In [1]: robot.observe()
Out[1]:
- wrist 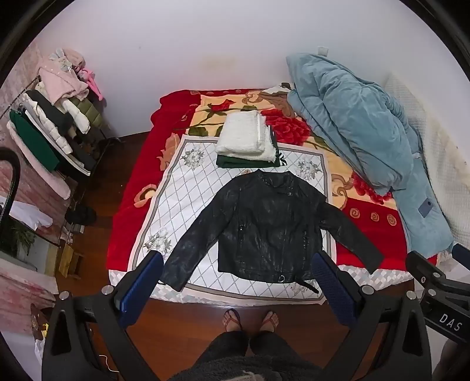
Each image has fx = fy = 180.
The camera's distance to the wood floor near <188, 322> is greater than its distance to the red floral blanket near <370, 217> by 186 mm.
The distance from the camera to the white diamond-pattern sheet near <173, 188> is 842 mm.
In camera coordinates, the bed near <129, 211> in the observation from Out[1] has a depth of 770 mm.
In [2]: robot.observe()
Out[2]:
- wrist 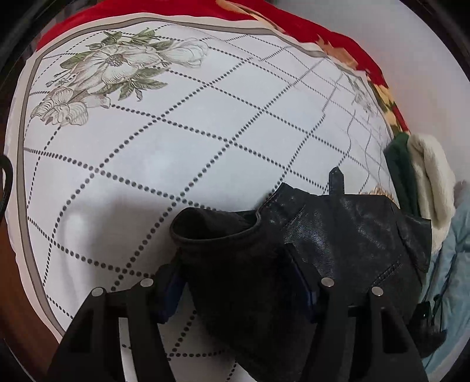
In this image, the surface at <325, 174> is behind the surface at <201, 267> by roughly 85 mm.
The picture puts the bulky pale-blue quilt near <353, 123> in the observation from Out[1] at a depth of 673 mm.
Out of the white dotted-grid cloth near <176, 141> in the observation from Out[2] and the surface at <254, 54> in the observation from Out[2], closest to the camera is the white dotted-grid cloth near <176, 141> in the observation from Out[2].
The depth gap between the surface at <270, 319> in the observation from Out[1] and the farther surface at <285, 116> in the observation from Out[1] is 206 mm.
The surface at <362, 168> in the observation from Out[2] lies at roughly 217 mm from the camera.
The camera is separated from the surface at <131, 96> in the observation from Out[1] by 1284 mm.
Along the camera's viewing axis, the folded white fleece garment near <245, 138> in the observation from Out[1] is 775 mm out.
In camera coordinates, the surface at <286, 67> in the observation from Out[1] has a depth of 1065 mm.
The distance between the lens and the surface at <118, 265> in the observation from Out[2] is 91 mm.
